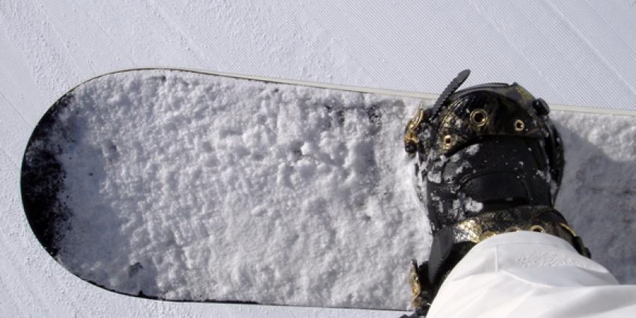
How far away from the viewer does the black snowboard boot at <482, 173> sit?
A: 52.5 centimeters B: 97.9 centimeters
B
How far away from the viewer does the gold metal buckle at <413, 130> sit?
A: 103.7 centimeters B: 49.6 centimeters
A
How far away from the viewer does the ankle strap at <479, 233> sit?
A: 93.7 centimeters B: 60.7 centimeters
A
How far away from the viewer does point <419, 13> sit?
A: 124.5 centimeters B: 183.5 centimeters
A
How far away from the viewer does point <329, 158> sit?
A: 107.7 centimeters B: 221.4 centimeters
A
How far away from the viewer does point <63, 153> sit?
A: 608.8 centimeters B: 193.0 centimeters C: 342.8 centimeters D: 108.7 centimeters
D
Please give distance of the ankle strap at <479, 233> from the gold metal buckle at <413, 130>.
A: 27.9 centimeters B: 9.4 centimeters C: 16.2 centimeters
C
